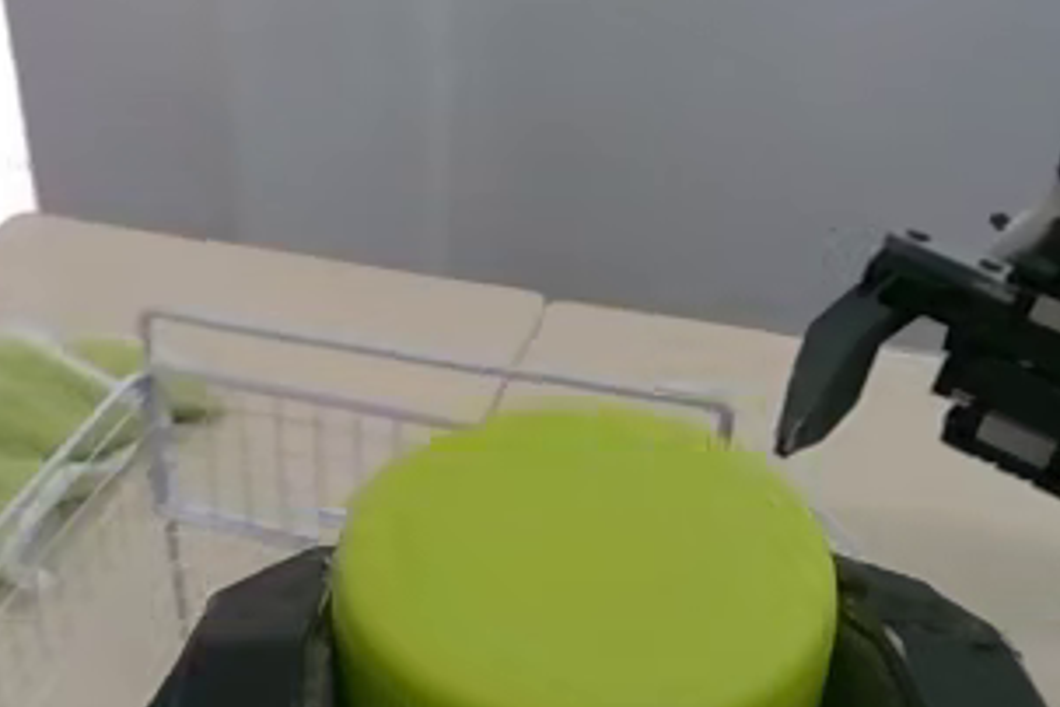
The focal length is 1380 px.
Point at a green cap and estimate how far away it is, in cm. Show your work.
Position in the image: (582, 593)
Endpoints: (341, 679), (823, 679)
Span in pixels = 823 − 341 = 482 px
Real span ≈ 2.8 cm
Depth = focal length × real span / span in pixels = 1380 × 2.8 / 482 = 8.0 cm
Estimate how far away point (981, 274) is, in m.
0.343
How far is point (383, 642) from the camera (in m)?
0.077
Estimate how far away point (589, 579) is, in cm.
8.2
